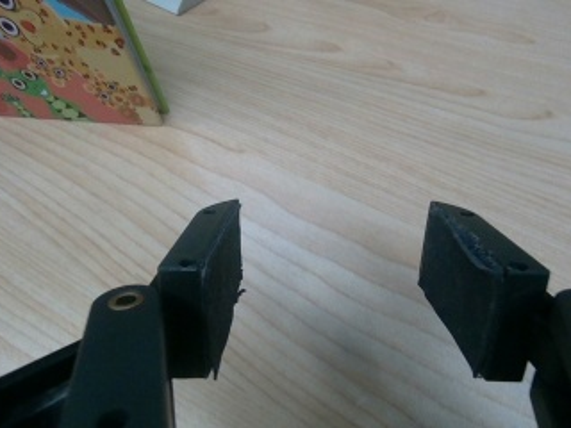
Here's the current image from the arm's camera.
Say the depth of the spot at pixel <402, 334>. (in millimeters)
135 millimeters

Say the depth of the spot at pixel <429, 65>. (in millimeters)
213 millimeters

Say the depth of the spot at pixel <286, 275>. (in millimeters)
150 millimeters

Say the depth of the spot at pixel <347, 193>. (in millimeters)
169 millimeters

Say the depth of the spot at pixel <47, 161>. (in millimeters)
191 millimeters

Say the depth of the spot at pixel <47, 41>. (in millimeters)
166 millimeters

